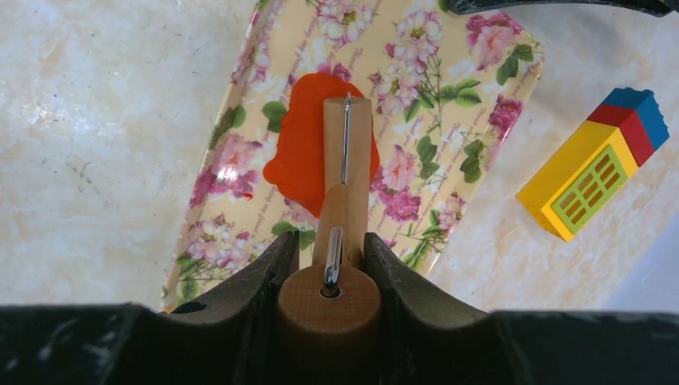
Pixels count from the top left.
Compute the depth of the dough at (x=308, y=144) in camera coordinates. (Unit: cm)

24.4 centimeters

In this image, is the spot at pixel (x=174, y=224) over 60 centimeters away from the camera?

no

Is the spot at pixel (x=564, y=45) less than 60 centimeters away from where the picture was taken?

yes

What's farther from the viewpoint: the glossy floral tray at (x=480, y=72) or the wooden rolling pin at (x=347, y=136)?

the glossy floral tray

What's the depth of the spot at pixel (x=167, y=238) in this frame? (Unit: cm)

24.7 centimeters

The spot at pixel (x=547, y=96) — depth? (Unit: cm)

30.0 centimeters

